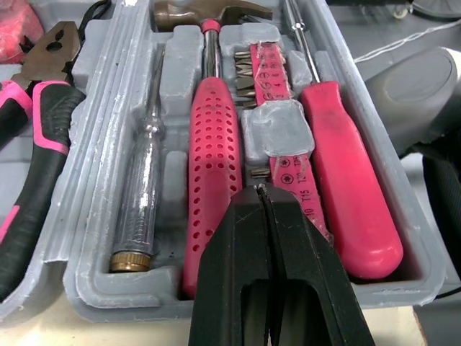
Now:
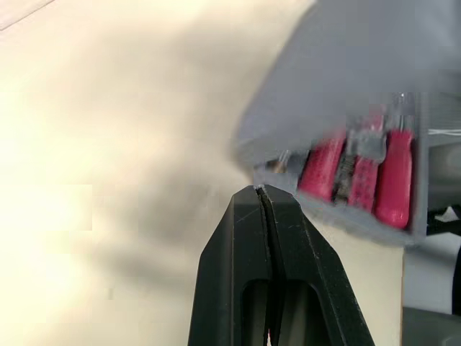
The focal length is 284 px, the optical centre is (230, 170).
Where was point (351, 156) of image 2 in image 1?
[260, 160]
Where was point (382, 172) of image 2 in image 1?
[321, 171]
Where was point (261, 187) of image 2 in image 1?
on the gripper
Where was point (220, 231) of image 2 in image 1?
on the gripper
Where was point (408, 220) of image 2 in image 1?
[404, 249]
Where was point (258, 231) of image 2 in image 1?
on the gripper
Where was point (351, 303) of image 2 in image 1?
on the gripper
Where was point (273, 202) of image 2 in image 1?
on the gripper
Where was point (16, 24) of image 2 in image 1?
out of view
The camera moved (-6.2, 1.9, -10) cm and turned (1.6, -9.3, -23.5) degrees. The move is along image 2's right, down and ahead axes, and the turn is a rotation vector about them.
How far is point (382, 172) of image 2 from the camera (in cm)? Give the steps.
In image 1: (321, 171)
Lens distortion: small
Corrected for the turn = (321, 171) rotated by (-1.6, 9.3, 23.5) degrees = (364, 228)
Disparity in y = 228 − 172 = 56 px
Pixels from centre = 228 − 170 = 58 px
Depth = (focal length × move down − pixels from centre × move ahead) / disparity = (284 × 1.9 − 58 × (-10)) / 56 = (539.6 − (-580)) / 56 = 1119.6 / 56 = 20.0 cm
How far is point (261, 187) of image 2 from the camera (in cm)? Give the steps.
In image 1: it moves with the camera, so can't triangulate
Estimated depth ≈ 9.0 cm
